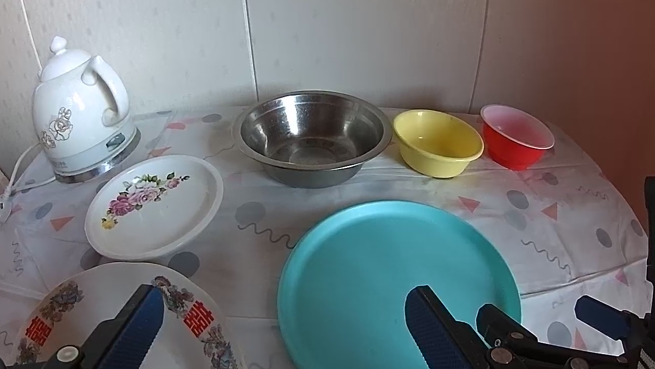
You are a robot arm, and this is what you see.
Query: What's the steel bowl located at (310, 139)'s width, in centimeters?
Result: 16 centimeters
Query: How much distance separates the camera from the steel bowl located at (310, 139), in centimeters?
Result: 41 centimeters
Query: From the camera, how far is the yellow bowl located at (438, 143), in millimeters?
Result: 379 millimeters
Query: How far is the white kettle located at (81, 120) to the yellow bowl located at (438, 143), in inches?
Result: 18 inches
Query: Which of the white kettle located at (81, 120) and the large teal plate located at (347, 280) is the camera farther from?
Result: the white kettle
